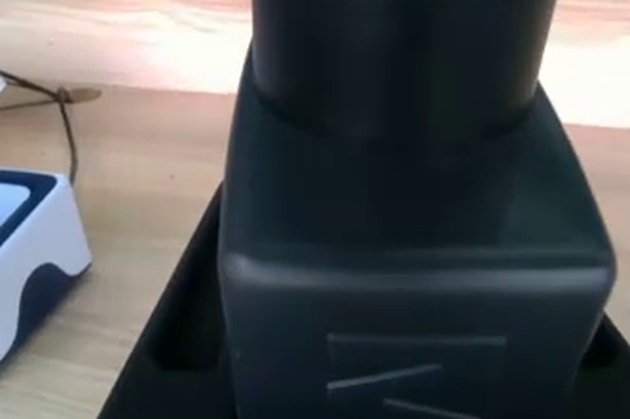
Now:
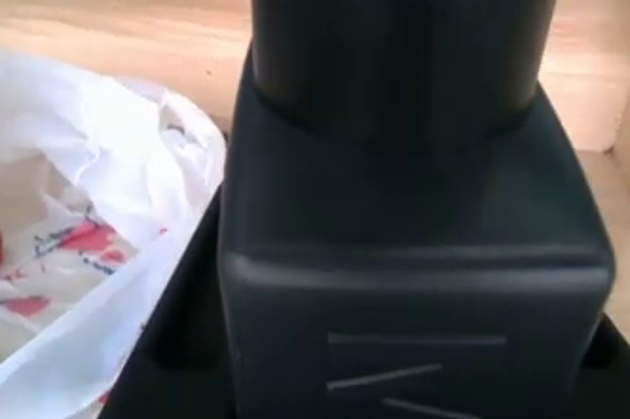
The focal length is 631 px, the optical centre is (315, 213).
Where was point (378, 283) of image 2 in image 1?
on the gripper
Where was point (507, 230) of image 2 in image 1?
on the gripper
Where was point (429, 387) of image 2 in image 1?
on the gripper
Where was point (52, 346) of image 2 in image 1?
out of view
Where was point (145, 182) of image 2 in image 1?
out of view
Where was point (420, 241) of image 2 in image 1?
on the gripper
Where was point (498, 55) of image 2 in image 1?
on the gripper
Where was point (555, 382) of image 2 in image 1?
on the gripper
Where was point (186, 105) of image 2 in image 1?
out of view
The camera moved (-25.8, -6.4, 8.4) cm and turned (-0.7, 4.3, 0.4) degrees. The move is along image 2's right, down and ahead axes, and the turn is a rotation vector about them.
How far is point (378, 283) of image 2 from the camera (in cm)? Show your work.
In image 1: it moves with the camera, so can't triangulate
Depth ≈ 5.7 cm
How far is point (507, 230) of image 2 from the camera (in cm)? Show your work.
In image 1: it moves with the camera, so can't triangulate
Depth ≈ 5.9 cm
